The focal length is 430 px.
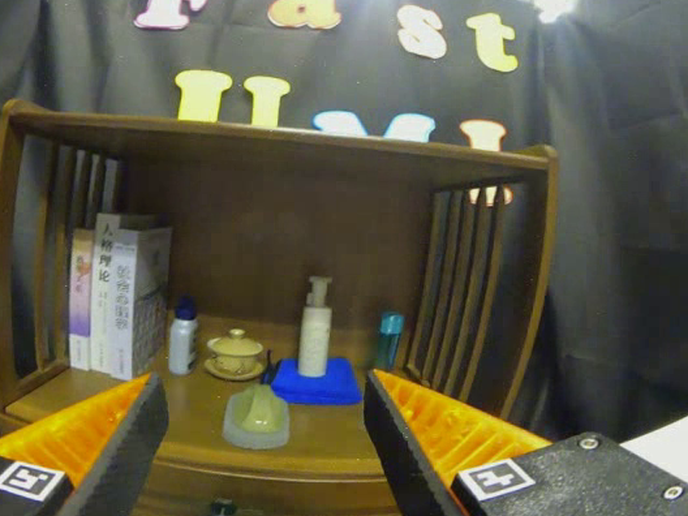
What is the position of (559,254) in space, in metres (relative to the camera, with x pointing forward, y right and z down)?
(1.187, 0.660, 0.013)

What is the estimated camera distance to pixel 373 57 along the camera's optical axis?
3.849 ft

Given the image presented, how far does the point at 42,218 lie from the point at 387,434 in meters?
0.47

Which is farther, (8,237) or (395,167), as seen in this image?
(395,167)

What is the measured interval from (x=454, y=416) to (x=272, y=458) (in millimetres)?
375

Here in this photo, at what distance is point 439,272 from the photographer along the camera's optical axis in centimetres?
64.1

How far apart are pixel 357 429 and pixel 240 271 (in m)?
0.35

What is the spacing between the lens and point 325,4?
3.776 feet

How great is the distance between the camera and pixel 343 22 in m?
1.16

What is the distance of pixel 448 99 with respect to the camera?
1.22m

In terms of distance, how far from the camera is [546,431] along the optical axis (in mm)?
1135

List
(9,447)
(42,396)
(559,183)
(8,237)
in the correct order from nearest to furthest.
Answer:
(9,447) → (8,237) → (42,396) → (559,183)

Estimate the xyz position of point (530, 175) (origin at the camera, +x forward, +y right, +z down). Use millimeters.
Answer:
(413, 200, -91)

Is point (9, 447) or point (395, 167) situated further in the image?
point (395, 167)

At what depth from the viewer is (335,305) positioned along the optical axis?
0.73 meters

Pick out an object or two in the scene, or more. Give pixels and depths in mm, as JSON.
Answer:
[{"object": "pump bottle", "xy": [314, 327], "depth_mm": 636}, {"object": "saucer", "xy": [235, 373], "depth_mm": 595}, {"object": "small white bottle", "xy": [183, 338], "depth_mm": 574}, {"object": "wooden cabinet", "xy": [272, 233], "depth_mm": 697}, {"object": "countertop stand books", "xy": [120, 299], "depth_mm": 502}, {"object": "teal container", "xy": [388, 340], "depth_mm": 646}]

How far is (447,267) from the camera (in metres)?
0.62

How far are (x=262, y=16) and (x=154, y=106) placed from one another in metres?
0.48
